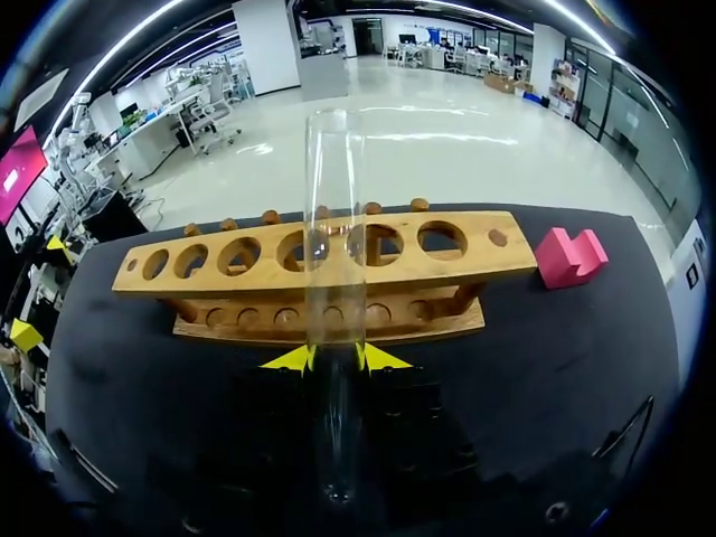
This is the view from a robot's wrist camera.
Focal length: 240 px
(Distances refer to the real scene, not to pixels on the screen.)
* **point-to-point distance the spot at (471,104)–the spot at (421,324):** 3.921 m
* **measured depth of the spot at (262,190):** 1.601 m
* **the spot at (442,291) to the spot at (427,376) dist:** 0.089 m
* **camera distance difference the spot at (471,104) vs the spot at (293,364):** 2.520 m
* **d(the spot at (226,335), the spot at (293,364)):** 0.093 m
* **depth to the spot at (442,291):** 0.151 m
